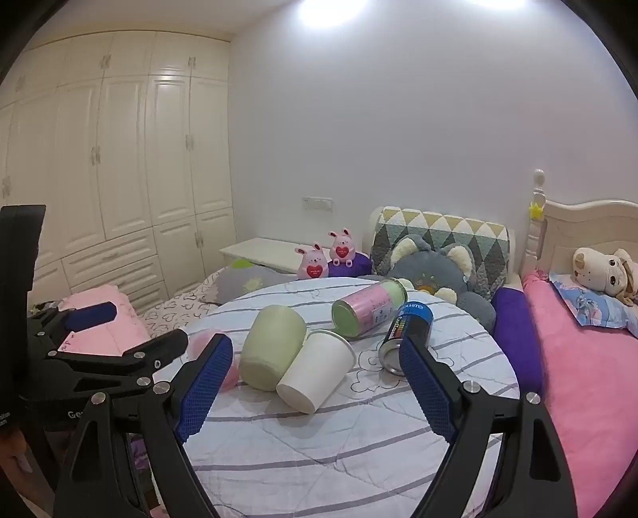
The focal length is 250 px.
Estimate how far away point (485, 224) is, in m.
0.926
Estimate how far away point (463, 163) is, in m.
0.935
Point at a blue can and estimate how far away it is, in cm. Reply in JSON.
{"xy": [413, 322], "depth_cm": 31.6}
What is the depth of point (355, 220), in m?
1.418
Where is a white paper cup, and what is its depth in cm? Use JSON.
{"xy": [324, 358], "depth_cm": 27.0}
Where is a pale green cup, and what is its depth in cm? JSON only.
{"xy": [275, 337], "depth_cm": 30.0}
